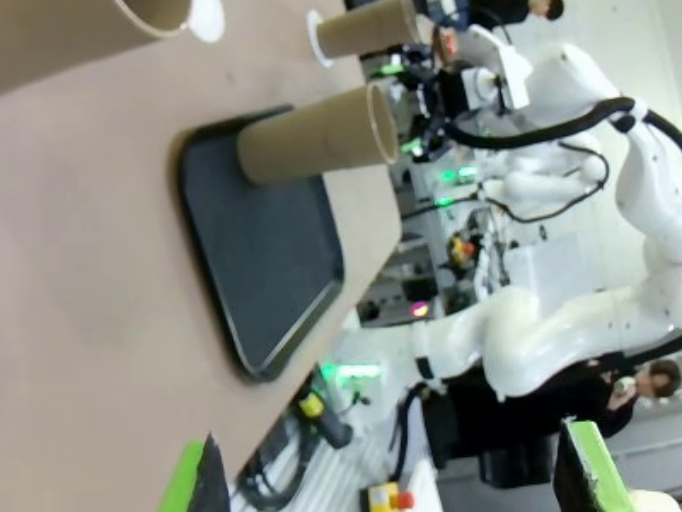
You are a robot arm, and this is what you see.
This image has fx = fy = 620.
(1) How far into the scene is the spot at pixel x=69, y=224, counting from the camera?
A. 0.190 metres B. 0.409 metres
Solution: B
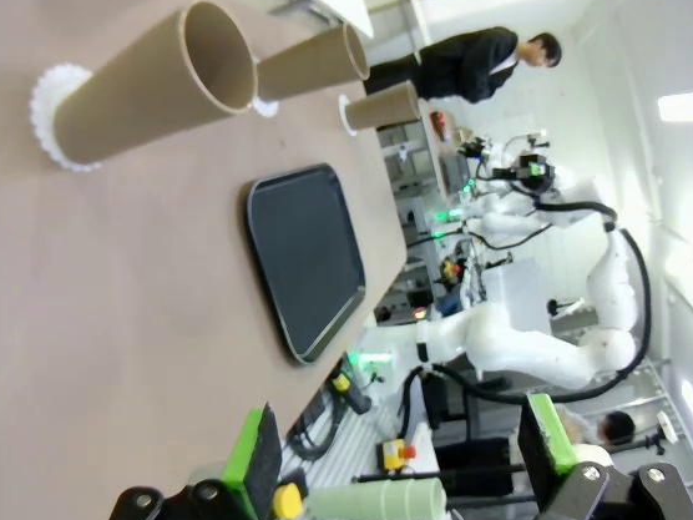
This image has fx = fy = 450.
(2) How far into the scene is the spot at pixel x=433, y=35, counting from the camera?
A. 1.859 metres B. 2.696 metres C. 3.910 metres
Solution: C
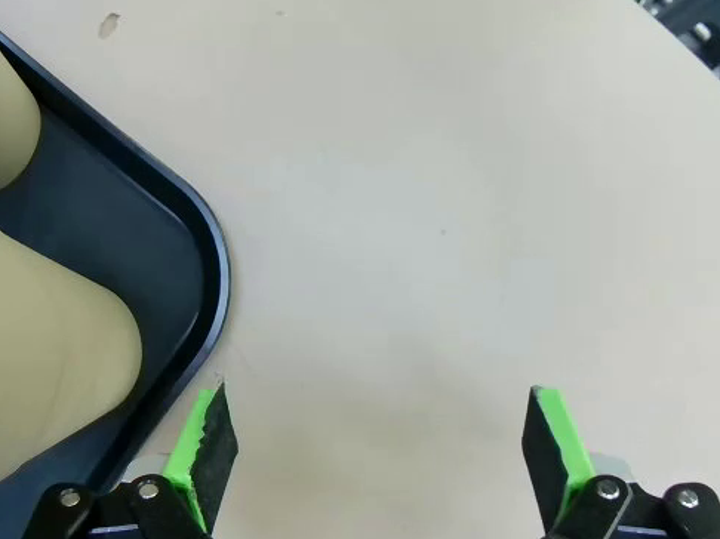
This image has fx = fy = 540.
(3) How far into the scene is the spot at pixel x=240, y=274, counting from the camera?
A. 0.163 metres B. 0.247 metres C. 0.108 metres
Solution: B
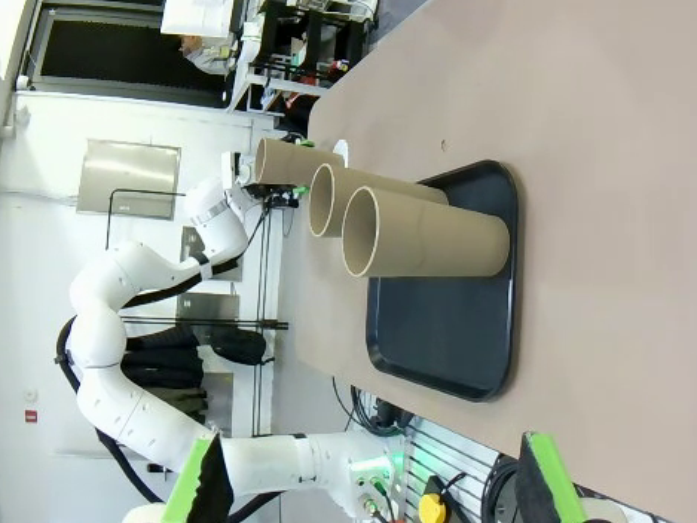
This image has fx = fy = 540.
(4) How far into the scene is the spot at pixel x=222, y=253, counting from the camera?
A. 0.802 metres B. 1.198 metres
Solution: B
